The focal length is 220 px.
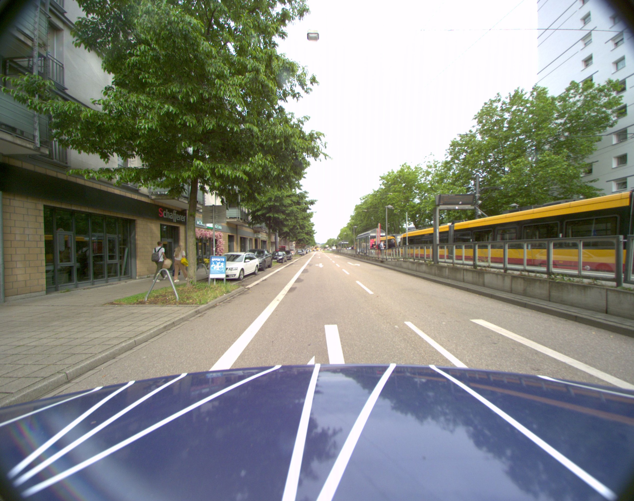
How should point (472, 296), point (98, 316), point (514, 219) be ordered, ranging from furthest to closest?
1. point (514, 219)
2. point (472, 296)
3. point (98, 316)

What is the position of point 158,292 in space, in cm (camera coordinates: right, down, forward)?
(-620, 152, 864)

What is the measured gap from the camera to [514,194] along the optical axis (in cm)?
2558

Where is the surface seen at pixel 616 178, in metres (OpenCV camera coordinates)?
(34.35, -8.58, 25.65)

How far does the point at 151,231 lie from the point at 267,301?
8.92 metres

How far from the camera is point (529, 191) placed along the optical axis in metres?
25.3

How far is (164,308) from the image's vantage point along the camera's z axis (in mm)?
6349

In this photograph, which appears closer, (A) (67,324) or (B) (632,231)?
(A) (67,324)

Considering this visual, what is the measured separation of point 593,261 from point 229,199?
48.6 feet

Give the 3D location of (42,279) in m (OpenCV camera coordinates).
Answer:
(-8.94, 0.86, 7.21)

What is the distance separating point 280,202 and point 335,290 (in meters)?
13.4

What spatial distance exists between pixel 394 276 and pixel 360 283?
3.05 metres

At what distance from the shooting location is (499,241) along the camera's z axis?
14.0 m

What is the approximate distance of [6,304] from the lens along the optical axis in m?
6.38

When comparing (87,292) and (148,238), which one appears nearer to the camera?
(87,292)

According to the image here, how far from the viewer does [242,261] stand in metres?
12.3

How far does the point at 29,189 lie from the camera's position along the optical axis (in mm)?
6804

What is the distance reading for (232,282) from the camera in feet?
38.4

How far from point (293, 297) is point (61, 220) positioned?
578 inches

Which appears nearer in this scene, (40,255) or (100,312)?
(100,312)

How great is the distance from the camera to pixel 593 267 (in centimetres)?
905

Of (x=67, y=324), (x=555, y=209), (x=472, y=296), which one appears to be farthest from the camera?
(x=555, y=209)

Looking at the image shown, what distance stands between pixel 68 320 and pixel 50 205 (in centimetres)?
489
